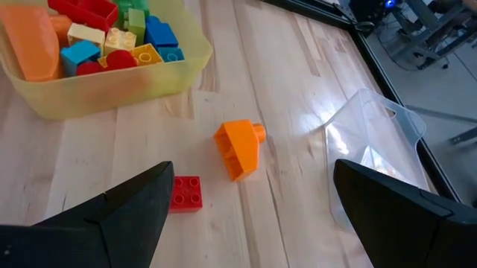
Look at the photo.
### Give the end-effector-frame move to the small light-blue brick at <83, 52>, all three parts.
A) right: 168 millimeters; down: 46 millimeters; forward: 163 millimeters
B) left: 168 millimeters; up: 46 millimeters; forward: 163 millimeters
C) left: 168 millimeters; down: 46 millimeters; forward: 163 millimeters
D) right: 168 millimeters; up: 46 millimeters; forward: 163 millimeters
B

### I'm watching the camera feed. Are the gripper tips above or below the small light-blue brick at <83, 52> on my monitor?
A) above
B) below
B

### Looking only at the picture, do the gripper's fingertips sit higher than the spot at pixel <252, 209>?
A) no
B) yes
B

